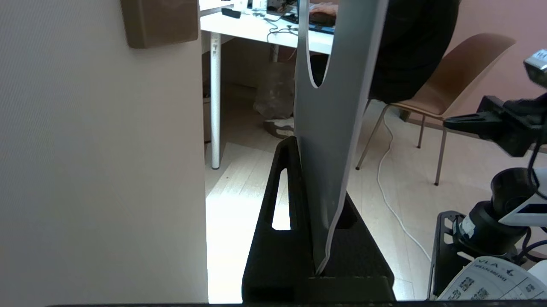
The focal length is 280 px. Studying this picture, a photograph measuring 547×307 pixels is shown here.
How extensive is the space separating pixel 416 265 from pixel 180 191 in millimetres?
1128

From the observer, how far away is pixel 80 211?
0.268 meters

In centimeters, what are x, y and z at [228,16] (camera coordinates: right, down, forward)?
(-18.3, -58.1, 111.6)

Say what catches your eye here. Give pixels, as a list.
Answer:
- sign (333,128)

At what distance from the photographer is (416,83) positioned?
1.248 metres

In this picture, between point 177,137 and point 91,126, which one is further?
point 177,137

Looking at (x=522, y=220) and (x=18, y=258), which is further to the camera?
(x=522, y=220)

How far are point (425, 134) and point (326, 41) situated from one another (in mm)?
1459

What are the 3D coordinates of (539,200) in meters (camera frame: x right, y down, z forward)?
(0.419, 0.065, 0.430)

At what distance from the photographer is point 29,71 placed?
0.191 m

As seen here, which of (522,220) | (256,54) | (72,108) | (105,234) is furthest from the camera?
(256,54)

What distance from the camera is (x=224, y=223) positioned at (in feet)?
3.905

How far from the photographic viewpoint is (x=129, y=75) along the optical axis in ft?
0.862

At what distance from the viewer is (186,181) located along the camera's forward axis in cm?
41.4

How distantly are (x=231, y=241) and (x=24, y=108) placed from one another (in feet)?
3.274

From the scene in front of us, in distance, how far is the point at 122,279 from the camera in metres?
0.359

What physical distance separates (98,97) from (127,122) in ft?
0.139

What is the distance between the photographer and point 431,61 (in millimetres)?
1167
